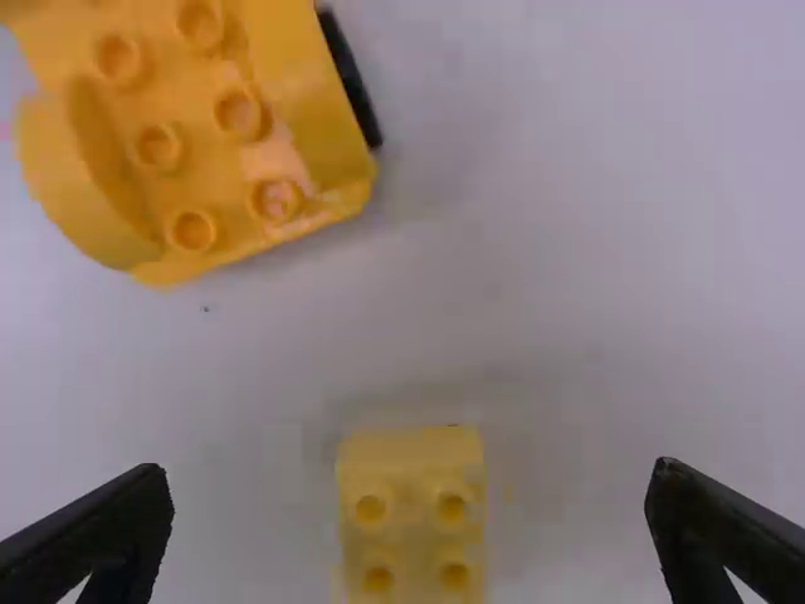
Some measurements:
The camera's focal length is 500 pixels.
The separation between the fingertips and the small yellow blk at (413, 517) measures 9 millimeters.
